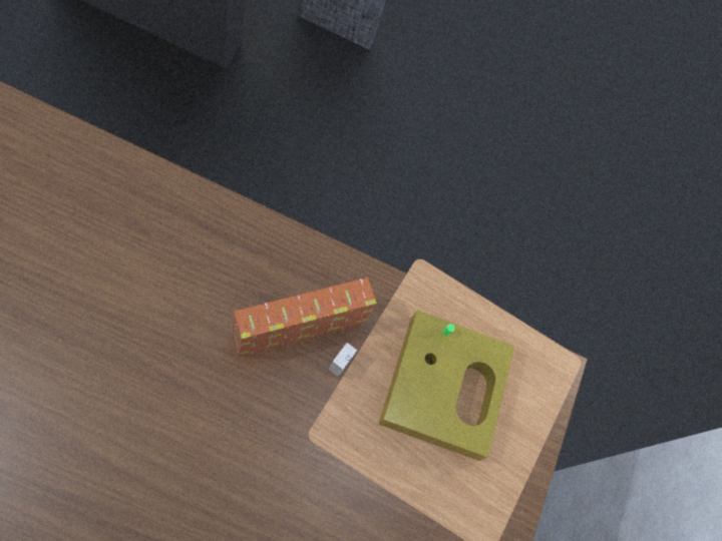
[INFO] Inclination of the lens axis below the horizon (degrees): 66°
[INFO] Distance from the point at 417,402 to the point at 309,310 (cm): 23 centimetres
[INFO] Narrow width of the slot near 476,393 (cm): 5 centimetres
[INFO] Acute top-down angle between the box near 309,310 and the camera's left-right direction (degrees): 19°
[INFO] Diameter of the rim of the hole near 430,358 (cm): 2 centimetres
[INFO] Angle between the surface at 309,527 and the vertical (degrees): 90°
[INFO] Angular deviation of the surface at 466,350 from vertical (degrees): 90°
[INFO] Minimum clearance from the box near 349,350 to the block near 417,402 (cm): 7 centimetres
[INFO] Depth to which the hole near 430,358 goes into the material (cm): 4 centimetres
